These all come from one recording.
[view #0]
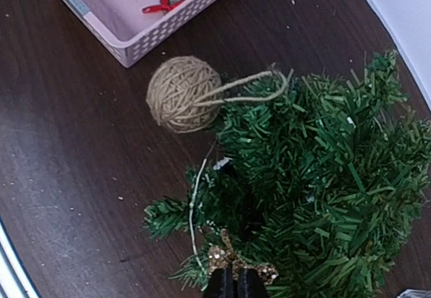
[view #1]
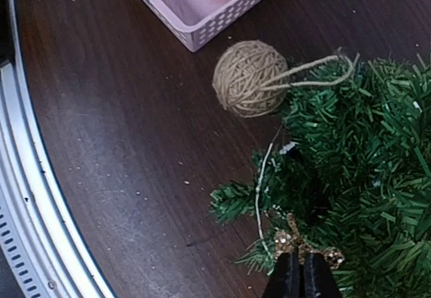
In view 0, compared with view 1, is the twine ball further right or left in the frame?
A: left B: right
A
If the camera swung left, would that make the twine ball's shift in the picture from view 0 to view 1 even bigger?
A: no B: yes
B
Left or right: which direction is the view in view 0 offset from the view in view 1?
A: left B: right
B
